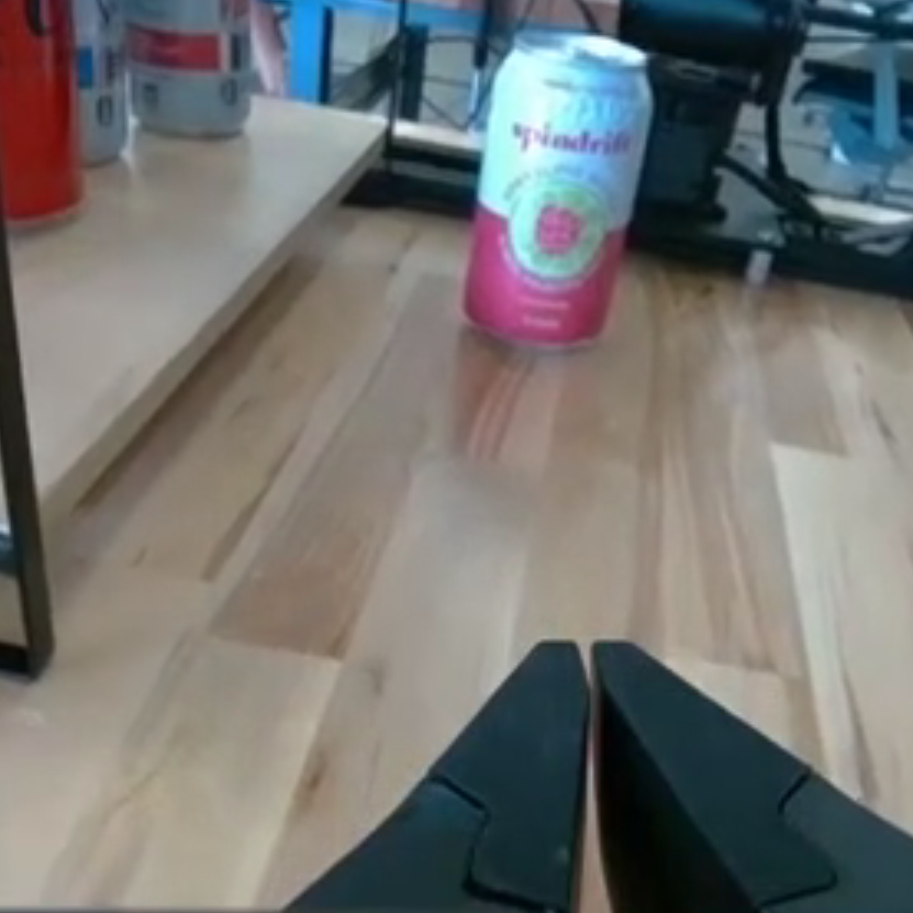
Turned upside down by a half turn, would the image show the white can at 176,74 in its left half? Format: JSON
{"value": "no"}

If the image is rotated 180 degrees, which side of the white can at 176,74 does the pink aluminium can at 565,140 end up on: right or left? Format: JSON
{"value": "left"}

